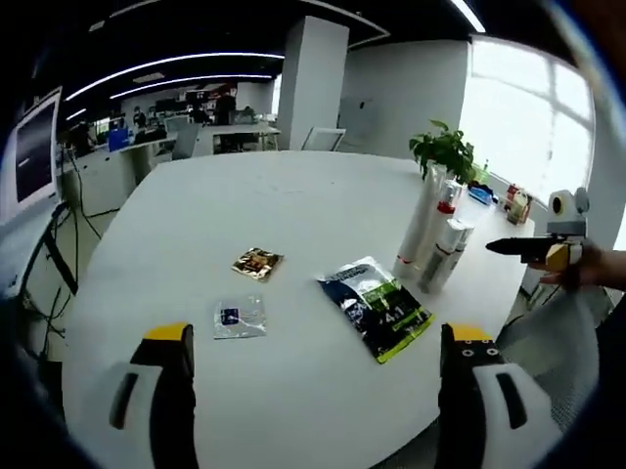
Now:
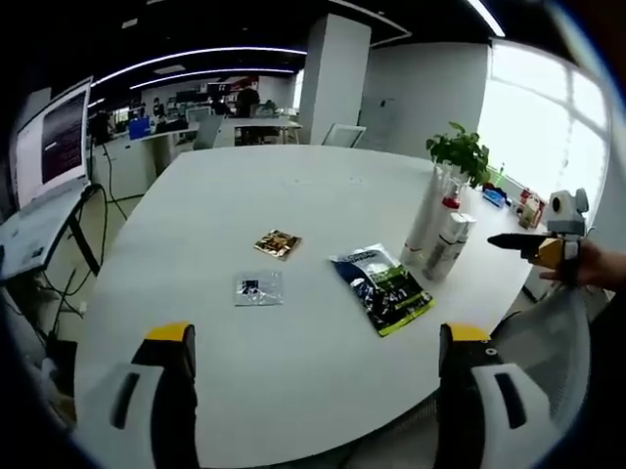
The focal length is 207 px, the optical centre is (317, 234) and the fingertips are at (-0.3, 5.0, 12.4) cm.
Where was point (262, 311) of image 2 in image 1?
[245, 343]
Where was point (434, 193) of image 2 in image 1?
[430, 200]
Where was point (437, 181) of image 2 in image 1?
[433, 186]
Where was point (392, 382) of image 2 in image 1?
[394, 410]
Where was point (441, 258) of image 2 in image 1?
[438, 269]
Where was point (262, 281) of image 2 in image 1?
[242, 309]
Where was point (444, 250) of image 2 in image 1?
[442, 261]
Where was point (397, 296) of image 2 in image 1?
[394, 316]
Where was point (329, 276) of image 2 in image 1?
[316, 298]
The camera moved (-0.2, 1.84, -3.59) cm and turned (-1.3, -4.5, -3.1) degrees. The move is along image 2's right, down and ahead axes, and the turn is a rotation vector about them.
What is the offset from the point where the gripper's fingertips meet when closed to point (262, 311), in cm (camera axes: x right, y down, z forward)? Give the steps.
Match in image 1: (245, 343)
Lens distortion: too large to triangulate
Depth by eye ≈ 24.6 cm
Right of the camera ≈ -7.0 cm
Down from the camera ≈ 9.9 cm
From the fingertips = (right, down, depth) − fingertips = (-7.0, 9.9, 24.6) − (-0.3, 5.0, 12.4) = (-6.7, 4.9, 12.2) cm
Between the fingers? no
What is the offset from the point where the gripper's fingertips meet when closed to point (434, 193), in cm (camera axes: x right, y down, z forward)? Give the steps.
Match in image 1: (430, 200)
Lens distortion: too large to triangulate
Depth by eye ≈ 27.4 cm
Right of the camera ≈ 17.9 cm
Down from the camera ≈ -6.1 cm
From the fingertips = (right, down, depth) − fingertips = (17.9, -6.1, 27.4) − (-0.3, 5.0, 12.4) = (18.2, -11.1, 15.0) cm
Between the fingers? no
